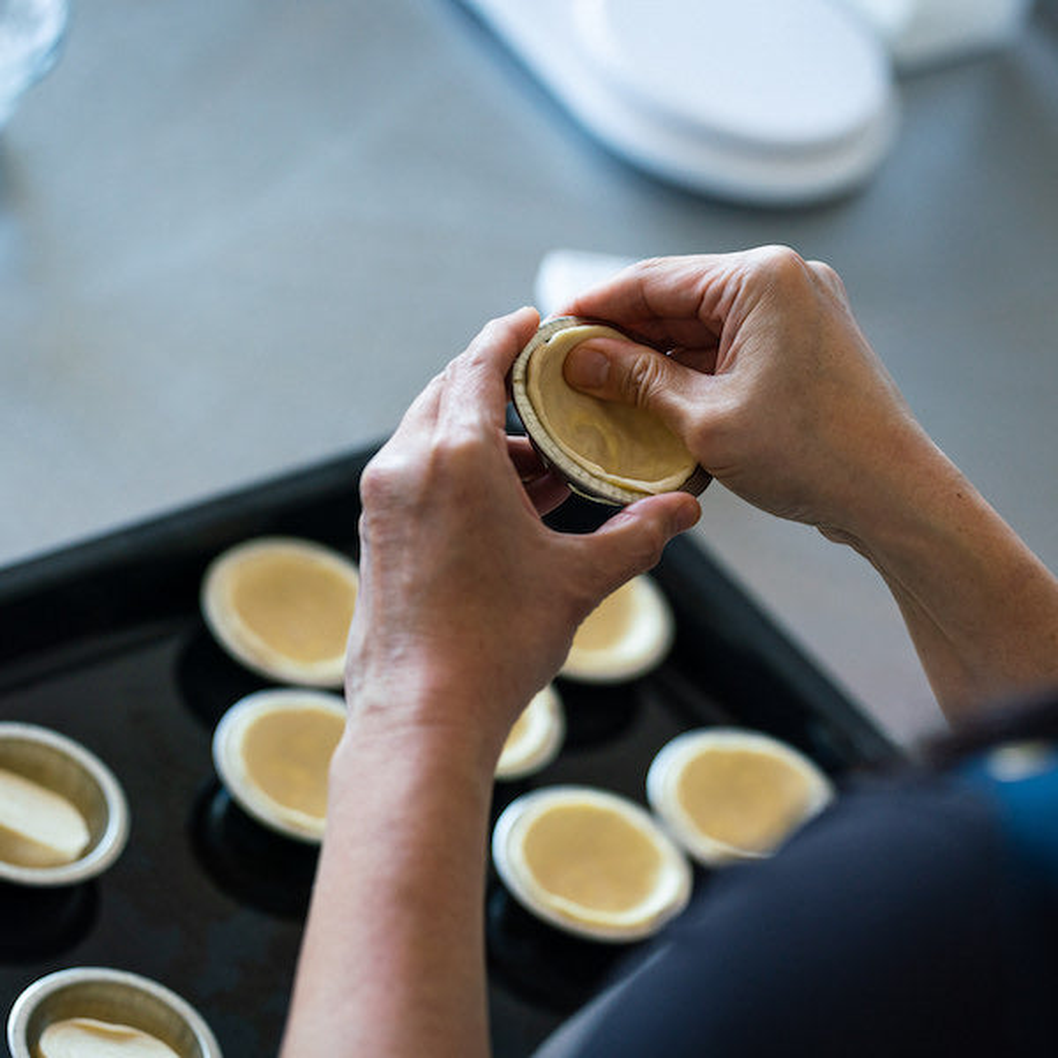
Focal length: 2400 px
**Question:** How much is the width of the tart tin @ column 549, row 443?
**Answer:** 0.058 meters

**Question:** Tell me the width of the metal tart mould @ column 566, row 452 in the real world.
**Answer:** 0.059 meters

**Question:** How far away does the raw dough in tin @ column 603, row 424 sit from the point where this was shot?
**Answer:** 0.784 meters

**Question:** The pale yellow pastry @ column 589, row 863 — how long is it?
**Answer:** 0.080 meters

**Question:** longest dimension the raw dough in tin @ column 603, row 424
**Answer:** 0.063 meters

